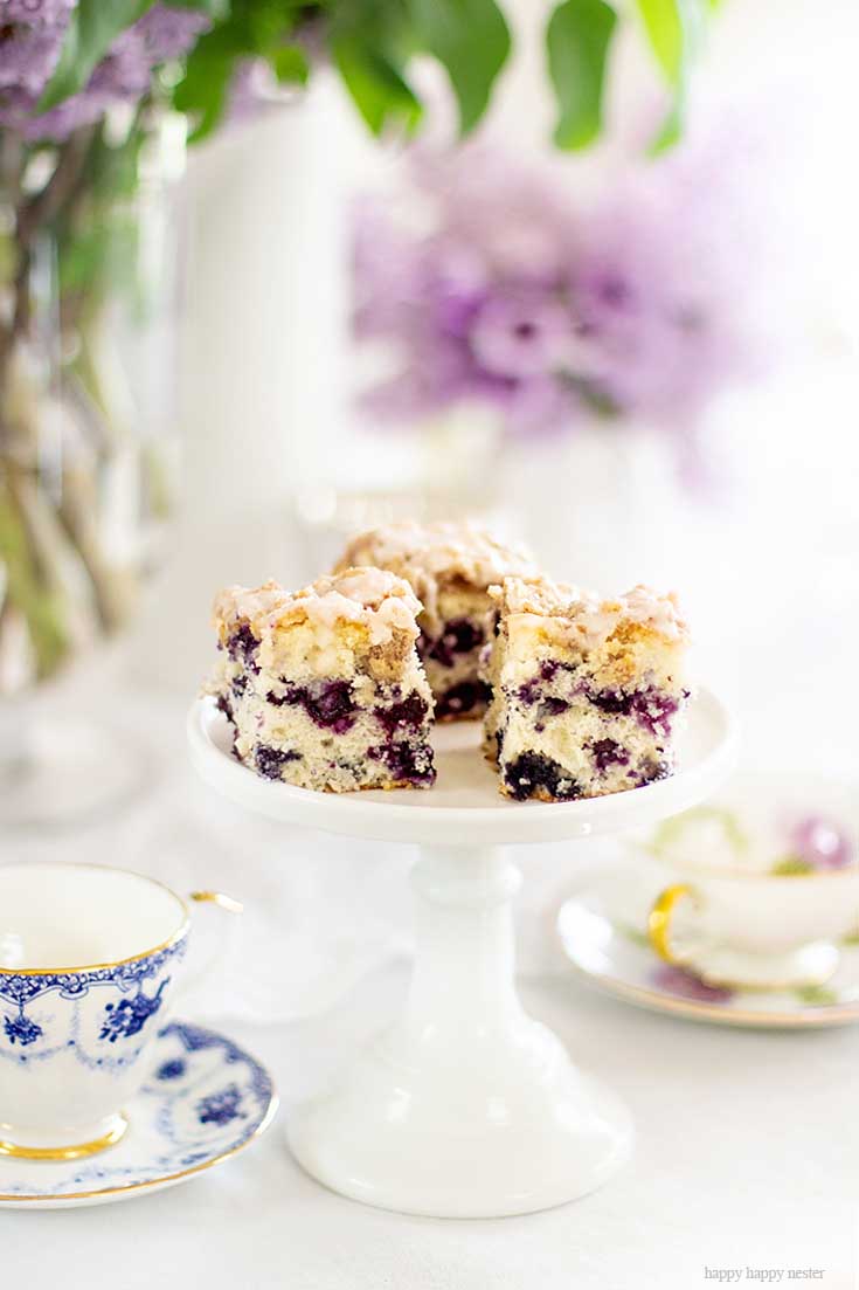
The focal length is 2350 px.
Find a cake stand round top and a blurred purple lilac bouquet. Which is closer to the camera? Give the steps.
Cake stand round top: at (471, 787), depth: about 92.1 cm
Blurred purple lilac bouquet: at (555, 297), depth: about 140.3 cm
Compare the depths: 92.1 < 140.3
Answer: cake stand round top
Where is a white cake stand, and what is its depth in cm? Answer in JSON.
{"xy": [463, 1001], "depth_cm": 94.8}
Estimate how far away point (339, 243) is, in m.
1.502
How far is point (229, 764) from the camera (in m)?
0.900
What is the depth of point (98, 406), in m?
1.283
